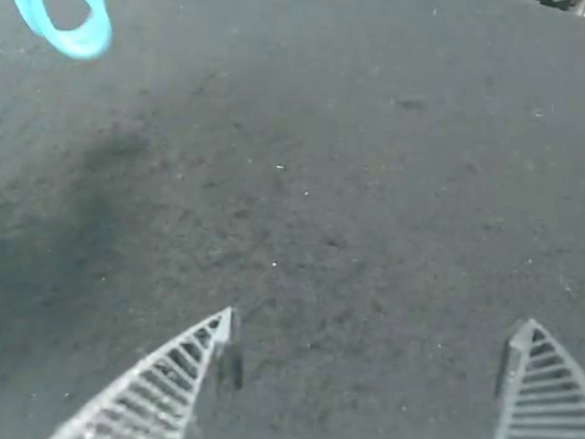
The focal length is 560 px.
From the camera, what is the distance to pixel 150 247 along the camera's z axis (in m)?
0.270

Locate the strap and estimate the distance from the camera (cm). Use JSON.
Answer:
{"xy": [68, 4], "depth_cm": 37.2}

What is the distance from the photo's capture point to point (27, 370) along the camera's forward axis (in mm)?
239

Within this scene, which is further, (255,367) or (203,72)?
(203,72)

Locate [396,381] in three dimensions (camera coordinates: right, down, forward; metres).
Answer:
(0.044, 0.069, 0.238)

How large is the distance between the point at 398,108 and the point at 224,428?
0.634 ft

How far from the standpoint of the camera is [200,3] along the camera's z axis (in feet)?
1.185

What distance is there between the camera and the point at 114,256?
0.267 meters

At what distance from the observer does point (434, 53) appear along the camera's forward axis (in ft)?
1.109

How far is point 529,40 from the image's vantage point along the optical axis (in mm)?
344

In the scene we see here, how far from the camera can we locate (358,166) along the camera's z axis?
0.295 meters

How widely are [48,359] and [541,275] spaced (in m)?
0.225

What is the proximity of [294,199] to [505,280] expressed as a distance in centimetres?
10.7

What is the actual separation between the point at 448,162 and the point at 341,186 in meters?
0.058

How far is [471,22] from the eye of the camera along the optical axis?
352 mm

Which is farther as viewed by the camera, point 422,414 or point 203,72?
point 203,72

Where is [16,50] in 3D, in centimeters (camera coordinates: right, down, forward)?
(-16.8, -10.3, 34.1)
